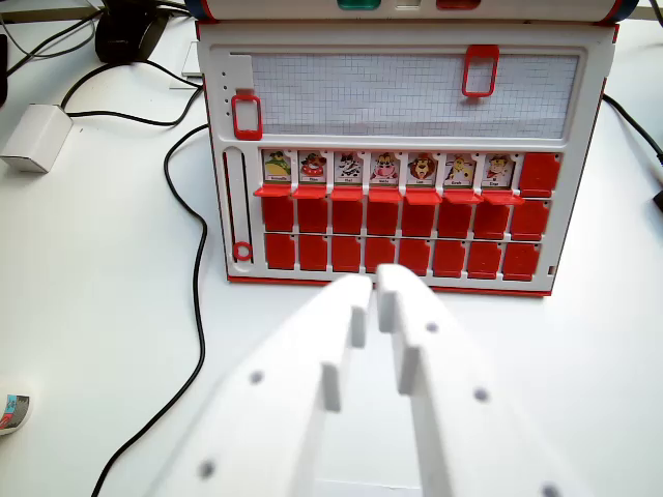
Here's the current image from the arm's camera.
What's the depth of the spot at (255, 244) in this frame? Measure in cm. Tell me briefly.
Depth: 33.6 cm.
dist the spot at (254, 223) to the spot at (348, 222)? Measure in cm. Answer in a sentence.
I get 8.6 cm.
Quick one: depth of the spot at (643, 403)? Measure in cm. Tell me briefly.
29.2 cm or so.
